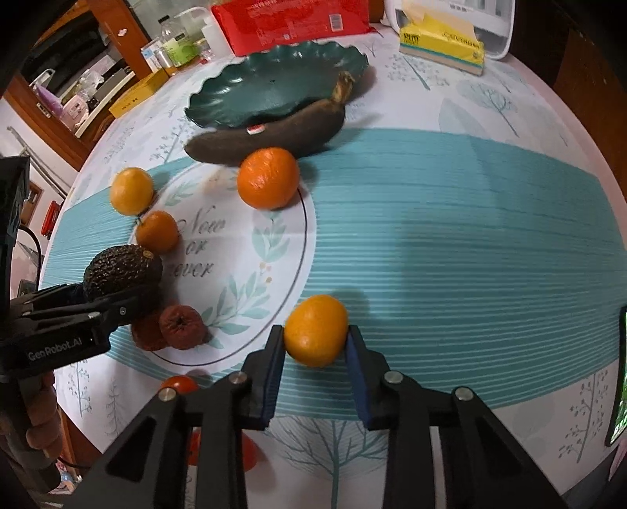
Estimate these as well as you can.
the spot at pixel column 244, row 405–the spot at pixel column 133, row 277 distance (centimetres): 12.2
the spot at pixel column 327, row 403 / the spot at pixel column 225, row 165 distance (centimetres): 21.4
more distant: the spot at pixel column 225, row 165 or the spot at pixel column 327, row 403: spot at pixel column 225, row 165
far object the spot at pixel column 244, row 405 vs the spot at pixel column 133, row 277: spot at pixel column 133, row 277
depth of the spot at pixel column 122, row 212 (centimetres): 18.8
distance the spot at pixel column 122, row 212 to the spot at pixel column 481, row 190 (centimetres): 33.8
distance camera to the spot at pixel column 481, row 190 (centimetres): 14.8
